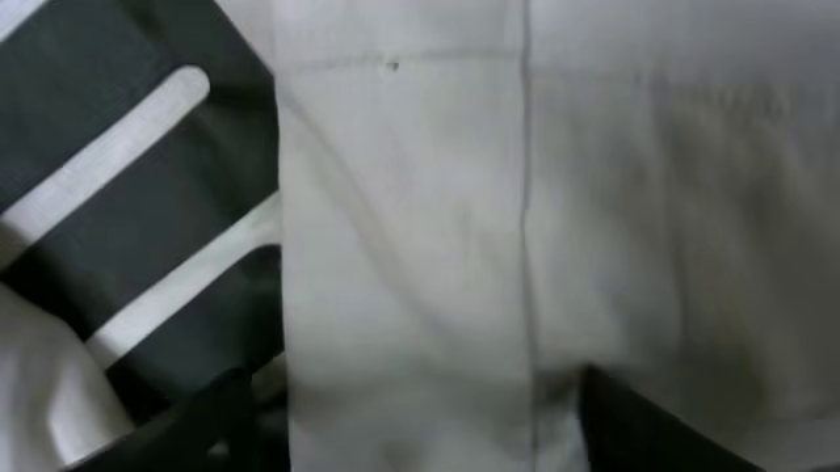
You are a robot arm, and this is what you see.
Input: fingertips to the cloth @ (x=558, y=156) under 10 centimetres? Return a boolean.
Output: true
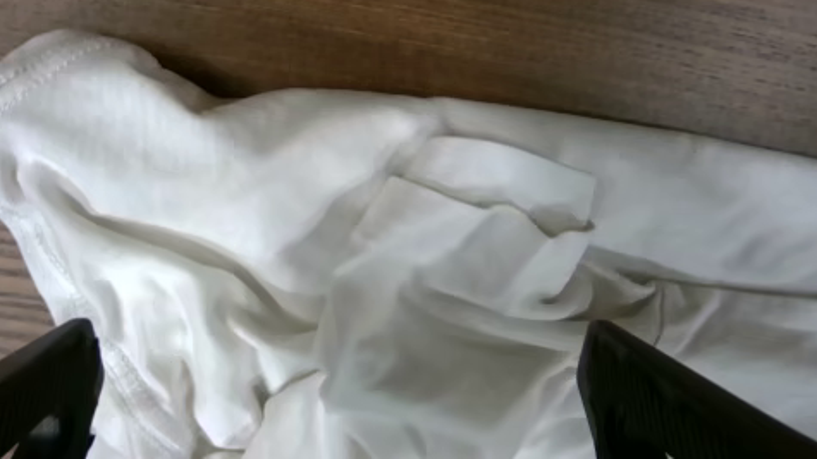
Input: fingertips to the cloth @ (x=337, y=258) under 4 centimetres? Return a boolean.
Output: false
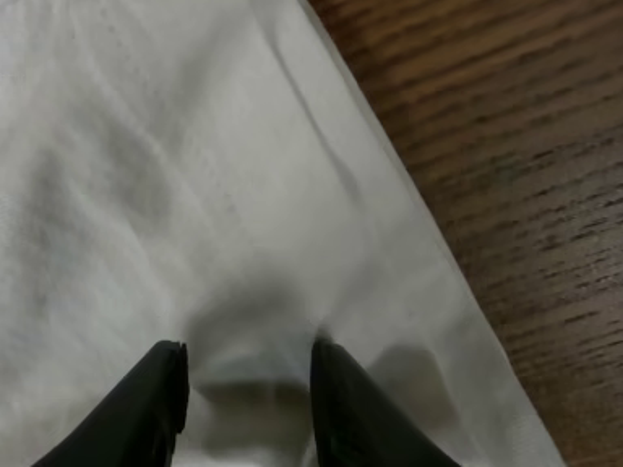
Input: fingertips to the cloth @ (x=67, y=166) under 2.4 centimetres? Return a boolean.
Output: false
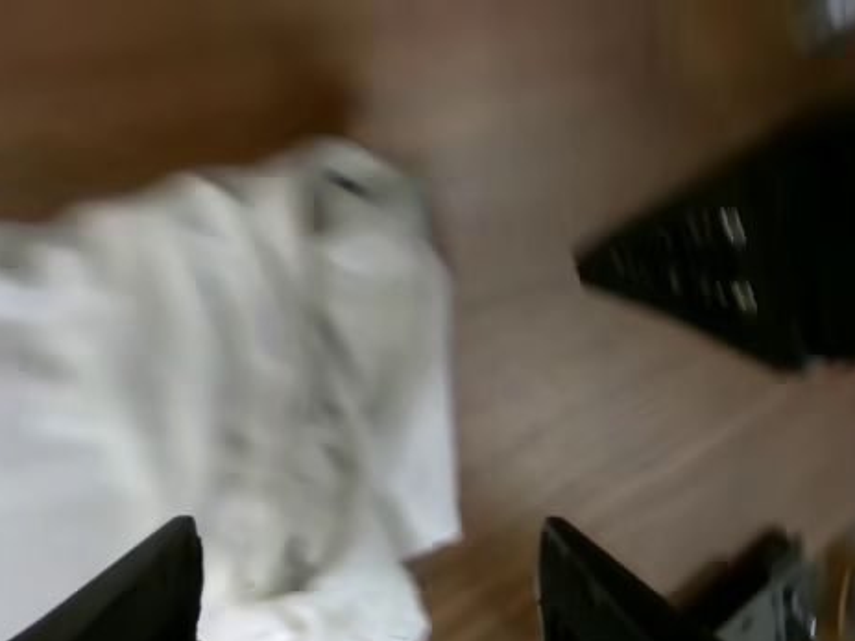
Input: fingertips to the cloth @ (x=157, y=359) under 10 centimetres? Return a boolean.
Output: false
